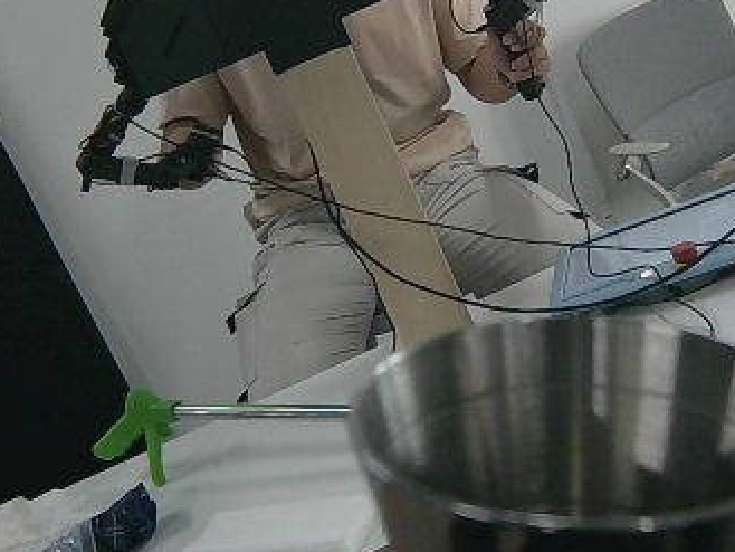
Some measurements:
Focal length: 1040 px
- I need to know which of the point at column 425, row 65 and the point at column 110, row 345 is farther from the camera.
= point at column 110, row 345
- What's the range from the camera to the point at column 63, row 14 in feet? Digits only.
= 8.1
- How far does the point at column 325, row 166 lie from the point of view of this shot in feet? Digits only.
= 4.2
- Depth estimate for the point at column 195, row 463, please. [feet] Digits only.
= 4.4
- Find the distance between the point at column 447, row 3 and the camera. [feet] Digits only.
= 5.6
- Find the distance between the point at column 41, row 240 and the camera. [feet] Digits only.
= 8.2
